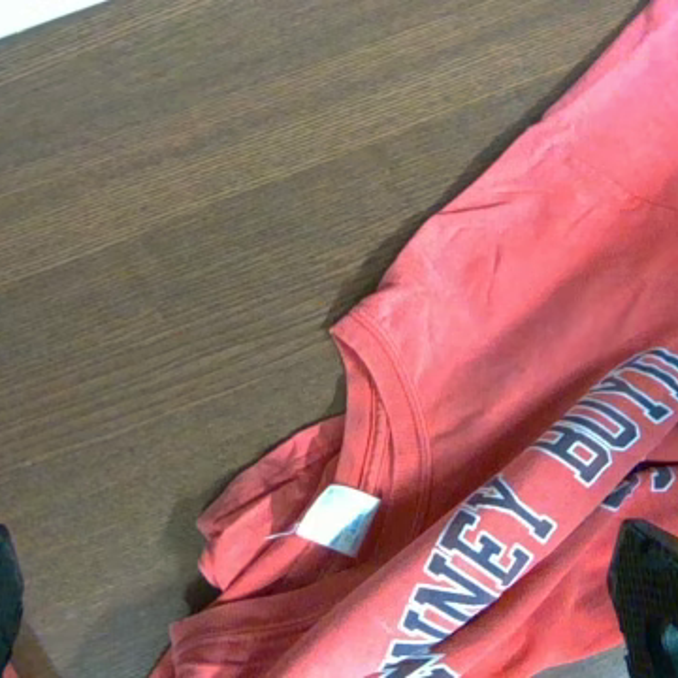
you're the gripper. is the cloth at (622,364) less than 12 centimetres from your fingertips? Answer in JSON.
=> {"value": false}
